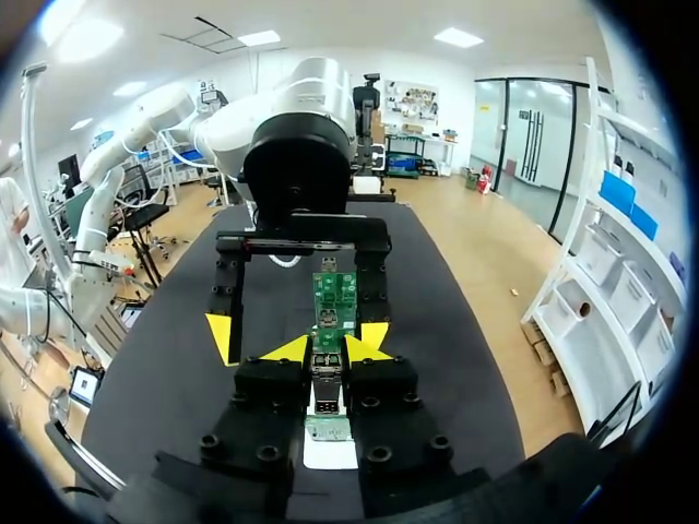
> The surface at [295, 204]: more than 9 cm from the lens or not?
Yes.
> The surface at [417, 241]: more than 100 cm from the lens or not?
No.
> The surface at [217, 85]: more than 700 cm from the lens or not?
No.
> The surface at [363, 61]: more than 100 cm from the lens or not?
Yes.
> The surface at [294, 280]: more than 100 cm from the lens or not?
No.
